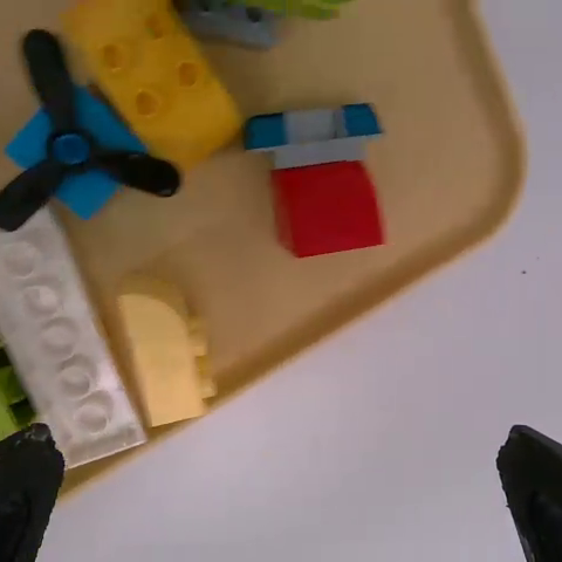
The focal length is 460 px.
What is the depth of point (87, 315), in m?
0.164
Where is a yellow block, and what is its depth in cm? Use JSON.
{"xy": [143, 59], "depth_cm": 14.3}
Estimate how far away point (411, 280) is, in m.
0.196
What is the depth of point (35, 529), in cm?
8.6
